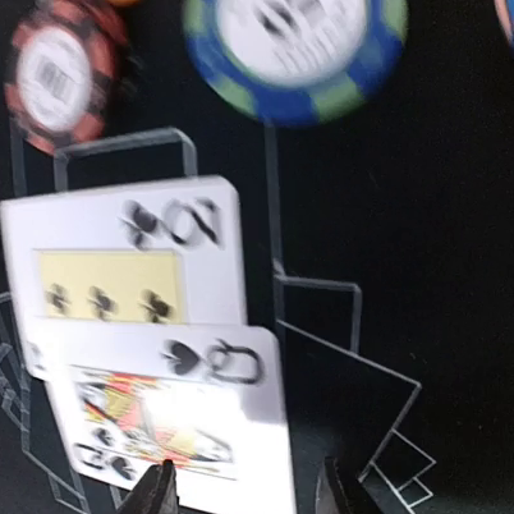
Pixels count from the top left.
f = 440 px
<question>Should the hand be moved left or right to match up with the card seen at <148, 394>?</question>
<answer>Looks like left.</answer>
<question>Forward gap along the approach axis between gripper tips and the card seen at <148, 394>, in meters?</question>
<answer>Close to 0.029 meters.</answer>
